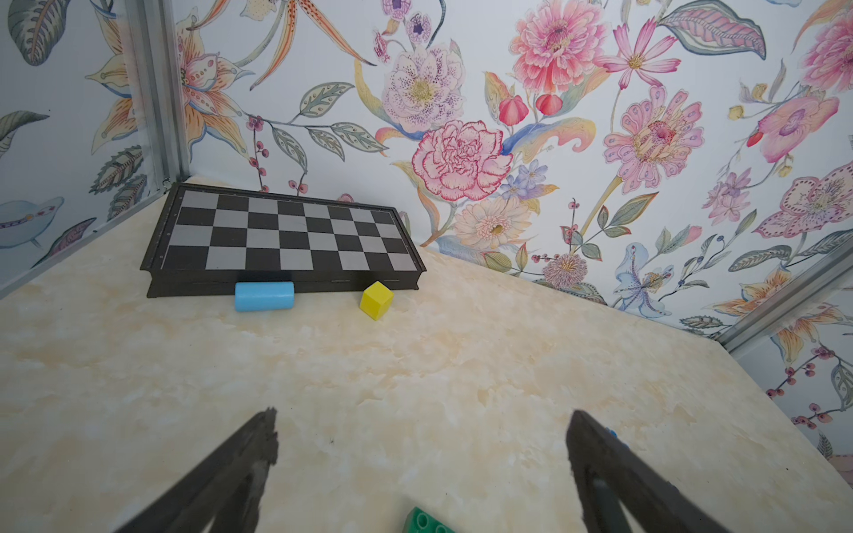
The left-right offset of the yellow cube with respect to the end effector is 5.6 cm left.
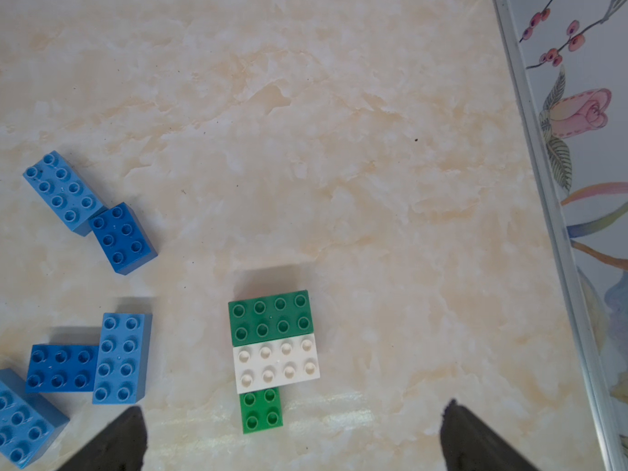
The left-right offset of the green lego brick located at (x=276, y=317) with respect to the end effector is 1.7 cm left.
